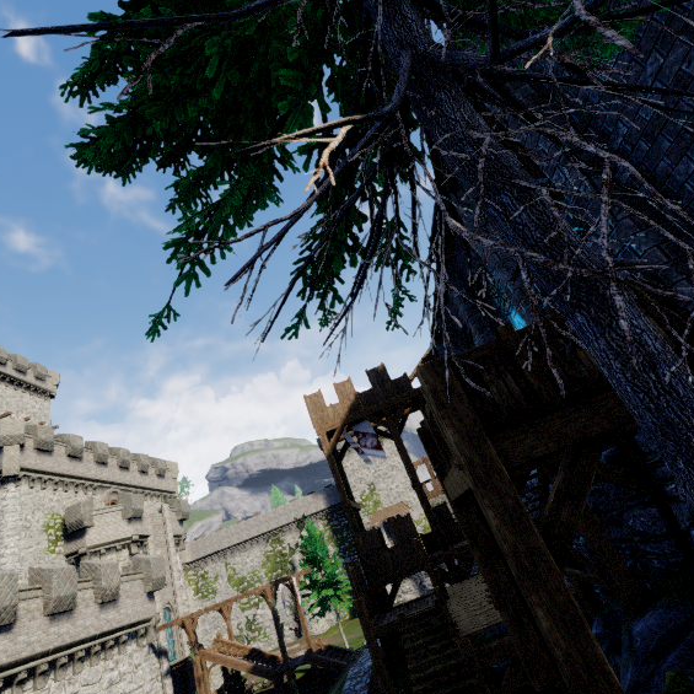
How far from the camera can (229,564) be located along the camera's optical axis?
2117 inches

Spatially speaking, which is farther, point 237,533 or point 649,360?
point 237,533

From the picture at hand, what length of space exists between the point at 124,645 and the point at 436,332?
23094 mm

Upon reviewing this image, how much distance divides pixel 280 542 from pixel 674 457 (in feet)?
197

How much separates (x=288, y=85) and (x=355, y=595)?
15995 millimetres

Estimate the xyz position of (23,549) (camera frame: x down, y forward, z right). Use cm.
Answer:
(1331, 2454, -2114)

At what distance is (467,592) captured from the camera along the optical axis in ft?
44.7

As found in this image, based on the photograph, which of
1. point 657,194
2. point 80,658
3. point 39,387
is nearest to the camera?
point 657,194

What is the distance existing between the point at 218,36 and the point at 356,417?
20007 mm

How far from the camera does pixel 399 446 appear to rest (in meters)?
20.8

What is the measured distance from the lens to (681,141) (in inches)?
168

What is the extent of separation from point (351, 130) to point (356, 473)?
54.2 meters

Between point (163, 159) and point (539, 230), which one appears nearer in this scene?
point (539, 230)

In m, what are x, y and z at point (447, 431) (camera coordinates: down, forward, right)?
(0.92, 4.19, 1.07)

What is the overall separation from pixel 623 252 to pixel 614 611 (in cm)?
655

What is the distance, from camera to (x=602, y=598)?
27.6 ft

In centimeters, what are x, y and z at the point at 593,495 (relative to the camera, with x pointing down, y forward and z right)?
(290, 761, 476)

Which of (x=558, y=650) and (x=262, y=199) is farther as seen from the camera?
(x=558, y=650)

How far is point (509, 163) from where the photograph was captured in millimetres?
2128

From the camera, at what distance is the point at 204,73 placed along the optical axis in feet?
10.4

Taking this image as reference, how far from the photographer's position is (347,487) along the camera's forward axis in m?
23.2

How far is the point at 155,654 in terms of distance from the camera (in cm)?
2705

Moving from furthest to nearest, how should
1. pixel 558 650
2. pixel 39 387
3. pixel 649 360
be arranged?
pixel 39 387
pixel 558 650
pixel 649 360
